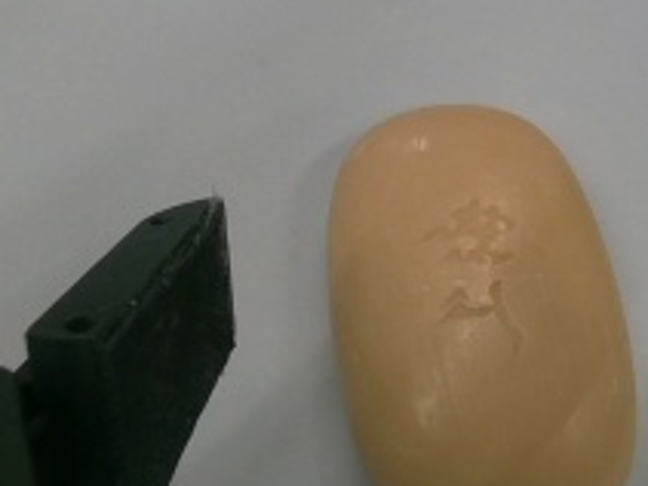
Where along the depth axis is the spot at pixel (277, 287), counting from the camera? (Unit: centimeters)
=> 15.5 centimeters
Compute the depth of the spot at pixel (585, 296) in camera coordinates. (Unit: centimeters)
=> 12.3 centimeters
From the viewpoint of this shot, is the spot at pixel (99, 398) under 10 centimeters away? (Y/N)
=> Y
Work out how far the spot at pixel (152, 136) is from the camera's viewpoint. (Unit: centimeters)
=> 17.5 centimeters
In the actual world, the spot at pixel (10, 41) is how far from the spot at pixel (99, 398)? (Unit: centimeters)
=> 15.5 centimeters
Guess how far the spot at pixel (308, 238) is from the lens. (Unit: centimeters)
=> 15.9 centimeters
